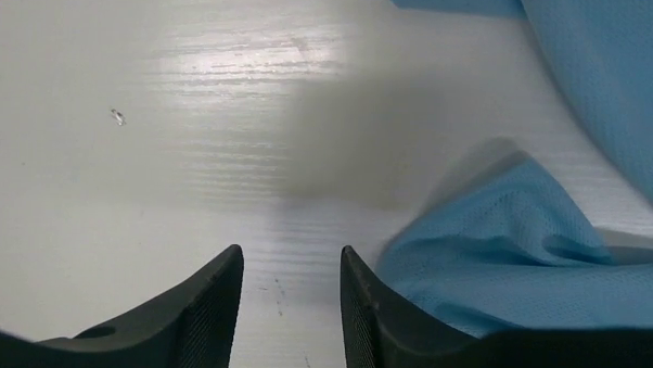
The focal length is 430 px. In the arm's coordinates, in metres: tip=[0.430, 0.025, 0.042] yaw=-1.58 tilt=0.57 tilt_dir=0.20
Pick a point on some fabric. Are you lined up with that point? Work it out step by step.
Fabric: at (509, 255)
Going straight down, the gripper lands at: (301, 222)
Gap right in the image ≈ 0.083 m
Gap up in the image ≈ -0.008 m
Image right, in the arm's axes = (cos(yaw), sin(yaw)) = (cos(-1.58), sin(-1.58)) = (-0.009, -1.000)
Image up, in the arm's axes = (-sin(yaw), cos(yaw)) = (1.000, -0.009)
Move = gap right · image right + gap up · image up = 0.083 · (-0.009, -1.000) + (-0.008) · (1.000, -0.009) = (-0.009, -0.083) m
Target = tip + move = (0.430, 0.025) + (-0.009, -0.083) = (0.421, -0.058) m
Distance to move = √((-0.009)² + (-0.083)²) = 0.083 m
Lined up (within 0.02 m)? 0.083 ≥ 0.02, so no
